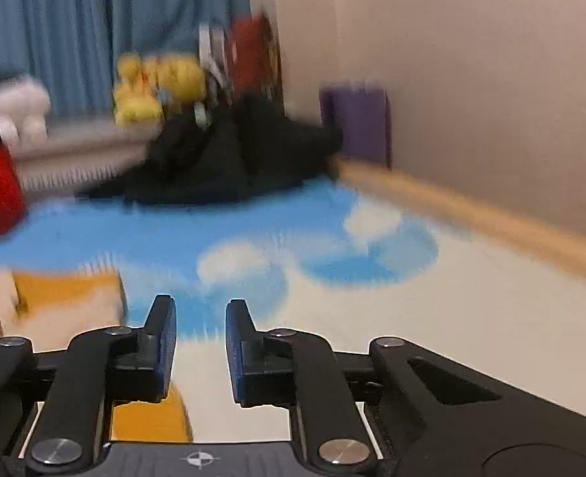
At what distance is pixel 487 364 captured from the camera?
530 millimetres

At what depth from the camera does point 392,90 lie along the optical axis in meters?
1.58

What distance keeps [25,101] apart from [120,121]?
0.34 m

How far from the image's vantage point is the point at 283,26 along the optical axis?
1.70m

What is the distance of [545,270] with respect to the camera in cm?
71.4

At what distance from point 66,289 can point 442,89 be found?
1.16m

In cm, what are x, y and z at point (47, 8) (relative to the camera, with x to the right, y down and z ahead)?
(-112.5, -107.8, 190.1)

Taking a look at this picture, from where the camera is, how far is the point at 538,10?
3.195ft

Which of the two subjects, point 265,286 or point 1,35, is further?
point 1,35

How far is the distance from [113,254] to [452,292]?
0.62 m

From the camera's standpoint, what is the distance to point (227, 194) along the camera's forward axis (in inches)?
44.85

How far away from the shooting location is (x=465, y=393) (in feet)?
0.26

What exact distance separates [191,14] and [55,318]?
205.5 centimetres

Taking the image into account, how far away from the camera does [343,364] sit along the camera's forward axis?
0.09 meters

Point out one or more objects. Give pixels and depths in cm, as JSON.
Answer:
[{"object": "sheet", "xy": [433, 312], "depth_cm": 65.2}]

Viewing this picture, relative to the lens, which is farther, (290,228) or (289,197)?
(289,197)

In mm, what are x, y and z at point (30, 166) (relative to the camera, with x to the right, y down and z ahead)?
(-852, -230, 1426)

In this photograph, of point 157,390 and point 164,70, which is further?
point 164,70
